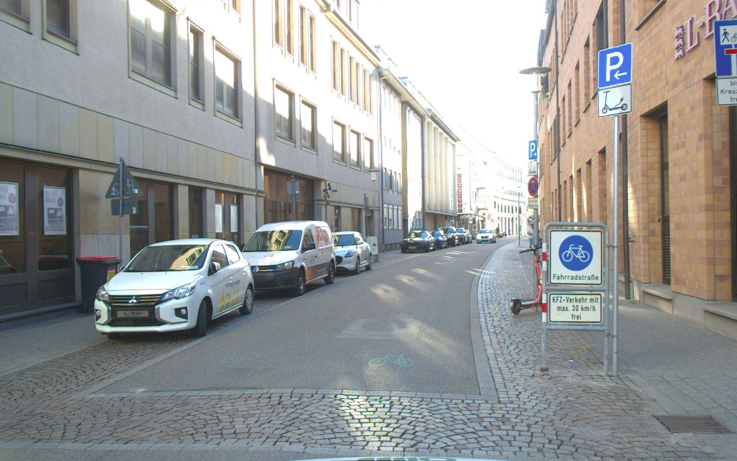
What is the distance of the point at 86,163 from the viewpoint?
1243 cm

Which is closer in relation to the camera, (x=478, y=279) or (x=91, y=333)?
(x=91, y=333)

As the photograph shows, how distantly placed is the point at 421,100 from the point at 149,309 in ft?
175

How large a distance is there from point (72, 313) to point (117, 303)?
347 cm

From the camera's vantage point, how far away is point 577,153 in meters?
23.8

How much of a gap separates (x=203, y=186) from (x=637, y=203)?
38.0ft

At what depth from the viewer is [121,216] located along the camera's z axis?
530 inches

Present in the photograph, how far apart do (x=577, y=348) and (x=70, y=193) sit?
979cm

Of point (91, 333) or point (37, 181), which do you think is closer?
point (91, 333)

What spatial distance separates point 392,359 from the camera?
754cm

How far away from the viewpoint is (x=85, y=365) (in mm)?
7949

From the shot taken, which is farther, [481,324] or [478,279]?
[478,279]

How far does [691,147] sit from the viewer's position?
32.4 ft

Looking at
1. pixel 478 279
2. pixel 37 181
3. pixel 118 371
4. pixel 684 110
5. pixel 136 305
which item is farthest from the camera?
pixel 478 279

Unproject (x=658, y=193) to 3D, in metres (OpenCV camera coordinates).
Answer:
(5.58, -0.62, 12.16)

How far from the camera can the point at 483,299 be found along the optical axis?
539 inches

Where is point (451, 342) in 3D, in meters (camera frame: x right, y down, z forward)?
(1.07, 1.53, 8.56)

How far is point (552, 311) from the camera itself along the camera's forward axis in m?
6.91

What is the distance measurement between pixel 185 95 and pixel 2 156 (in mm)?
7142

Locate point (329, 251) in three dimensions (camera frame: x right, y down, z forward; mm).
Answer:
(-1302, 677, 17862)

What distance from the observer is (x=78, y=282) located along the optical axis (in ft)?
40.4

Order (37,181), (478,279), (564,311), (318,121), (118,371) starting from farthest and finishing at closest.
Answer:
(318,121) → (478,279) → (37,181) → (118,371) → (564,311)

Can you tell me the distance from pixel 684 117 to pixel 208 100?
13094 millimetres
